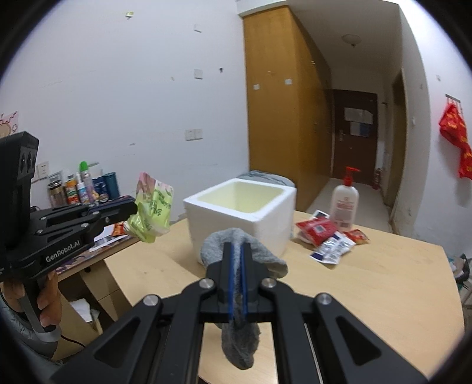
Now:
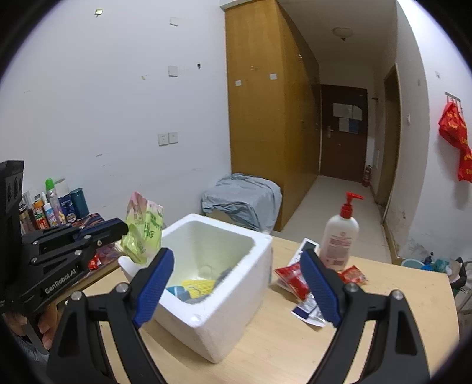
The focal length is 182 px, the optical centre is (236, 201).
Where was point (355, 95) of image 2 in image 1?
[366, 100]
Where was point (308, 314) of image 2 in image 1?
[323, 256]
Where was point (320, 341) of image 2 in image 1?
[334, 276]
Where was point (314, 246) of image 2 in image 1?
[325, 215]
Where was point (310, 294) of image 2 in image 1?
[324, 242]
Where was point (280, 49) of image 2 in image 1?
[294, 56]
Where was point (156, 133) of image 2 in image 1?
[183, 129]
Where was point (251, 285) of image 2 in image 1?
[282, 216]
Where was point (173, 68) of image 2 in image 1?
[198, 71]
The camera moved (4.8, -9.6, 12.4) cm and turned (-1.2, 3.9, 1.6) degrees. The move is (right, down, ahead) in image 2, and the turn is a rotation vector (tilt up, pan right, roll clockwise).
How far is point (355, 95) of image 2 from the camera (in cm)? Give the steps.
In image 1: (366, 100)
Lens distortion: too large to triangulate
Estimated depth ≈ 263.8 cm
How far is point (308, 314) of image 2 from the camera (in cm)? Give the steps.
In image 1: (323, 256)
Lens distortion: too large to triangulate
Estimated depth ≈ 27.7 cm
